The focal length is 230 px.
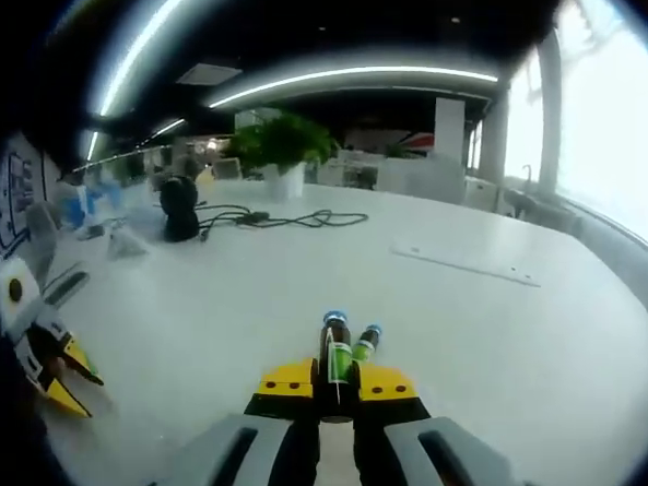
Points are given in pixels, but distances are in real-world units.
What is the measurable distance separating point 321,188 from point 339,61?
3516 mm

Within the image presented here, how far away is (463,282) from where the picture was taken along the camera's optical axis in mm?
301

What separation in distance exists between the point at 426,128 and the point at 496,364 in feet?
17.079

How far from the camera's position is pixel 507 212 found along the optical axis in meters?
1.710

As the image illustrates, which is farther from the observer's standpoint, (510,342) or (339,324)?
(510,342)

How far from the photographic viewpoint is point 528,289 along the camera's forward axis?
10.34 inches

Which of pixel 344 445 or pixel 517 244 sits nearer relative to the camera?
pixel 344 445

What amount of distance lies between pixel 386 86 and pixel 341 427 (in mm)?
5147

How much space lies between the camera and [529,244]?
448mm

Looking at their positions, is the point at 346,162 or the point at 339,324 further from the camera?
the point at 346,162

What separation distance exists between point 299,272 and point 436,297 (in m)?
0.195

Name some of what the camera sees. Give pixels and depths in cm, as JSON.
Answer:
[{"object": "white table", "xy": [496, 342], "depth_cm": 18.2}]

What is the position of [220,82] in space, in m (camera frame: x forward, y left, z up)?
(3.406, 2.121, 3.166)

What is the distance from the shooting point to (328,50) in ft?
9.059

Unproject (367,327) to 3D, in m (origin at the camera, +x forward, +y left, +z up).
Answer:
(0.228, -0.045, -0.089)

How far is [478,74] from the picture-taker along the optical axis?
7.823 feet

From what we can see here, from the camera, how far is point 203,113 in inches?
178.36

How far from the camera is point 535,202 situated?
41.70 inches
